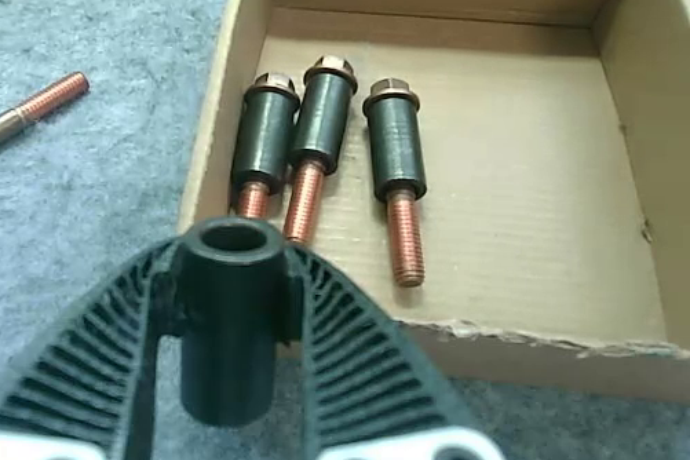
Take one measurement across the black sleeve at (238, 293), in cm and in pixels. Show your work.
Actual size ≈ 4.0 cm
Endpoints: (238, 218), (238, 426)
Size in the image = 426 − 218 = 208 px
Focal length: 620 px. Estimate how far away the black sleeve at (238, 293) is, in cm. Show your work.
Distance = focal length × actual size ÷ size in the image = 620 × 4.0 ÷ 208 = 11.9 cm
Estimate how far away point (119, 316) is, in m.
0.10
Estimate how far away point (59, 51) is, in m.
0.26
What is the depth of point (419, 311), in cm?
19.6
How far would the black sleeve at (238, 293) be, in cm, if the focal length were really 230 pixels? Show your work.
Distance = focal length × actual size ÷ size in the image = 230 × 4.0 ÷ 208 = 4.4 cm
